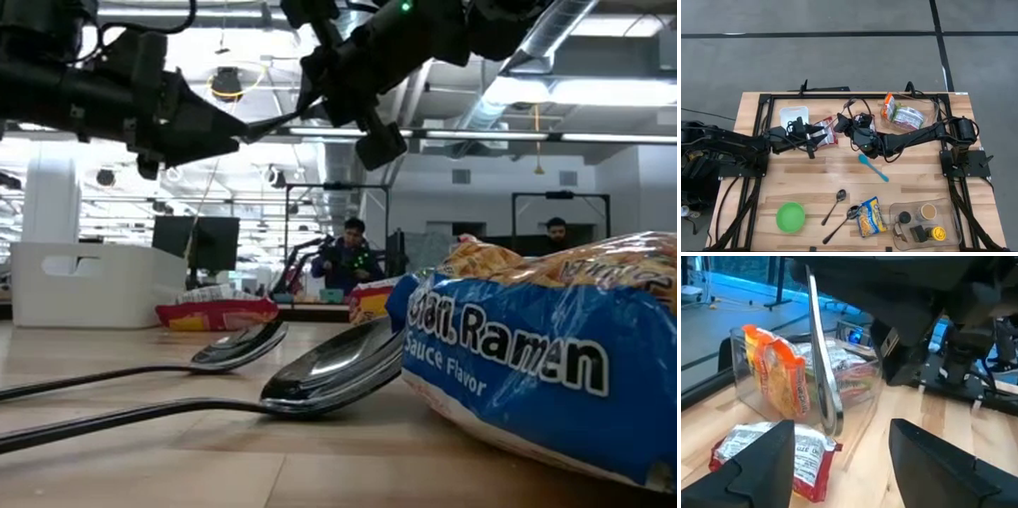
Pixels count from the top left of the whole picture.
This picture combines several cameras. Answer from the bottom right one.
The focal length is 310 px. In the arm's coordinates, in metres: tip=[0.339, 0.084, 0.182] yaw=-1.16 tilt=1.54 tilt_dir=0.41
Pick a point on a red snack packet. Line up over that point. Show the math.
Red snack packet: at (809, 461)
Spot straight below the gripper: (847, 433)
Offset right in the image ≈ -0.002 m
Offset up in the image ≈ 0.159 m, after correcting for the viewing angle (in raw pixels, the point is below the landing spot)
Image right, in the arm's axes = (cos(yaw), sin(yaw)) = (cos(-1.16), sin(-1.16)) = (0.399, -0.917)
Image up, in the arm's axes = (-sin(yaw), cos(yaw)) = (0.917, 0.399)
Move = offset right × image right + offset up × image up = -0.002 × (0.399, -0.917) + 0.159 × (0.917, 0.399) = (0.145, 0.065) m
New position = tip + move = (0.339, 0.084) + (0.145, 0.065) = (0.484, 0.149) m
Distance to move = √(0.145² + 0.065²) = 0.159 m
Lined up to begin with (within 0.02 m)? 0.159 ≥ 0.02, so no
